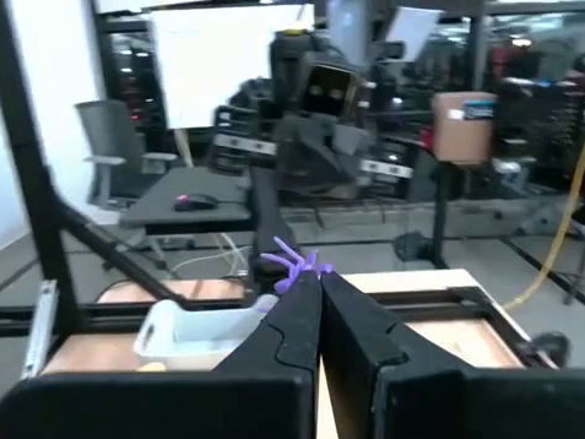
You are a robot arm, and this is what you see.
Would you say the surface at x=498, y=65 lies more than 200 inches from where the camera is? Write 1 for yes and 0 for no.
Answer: 0
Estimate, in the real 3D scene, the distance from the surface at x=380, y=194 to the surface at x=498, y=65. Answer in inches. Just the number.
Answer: 145.9
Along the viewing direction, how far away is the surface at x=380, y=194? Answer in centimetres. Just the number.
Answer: 37.7
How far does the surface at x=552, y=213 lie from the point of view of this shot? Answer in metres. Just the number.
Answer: 3.127
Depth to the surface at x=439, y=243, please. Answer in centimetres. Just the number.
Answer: 272.6
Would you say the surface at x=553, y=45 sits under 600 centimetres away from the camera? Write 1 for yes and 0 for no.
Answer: 1
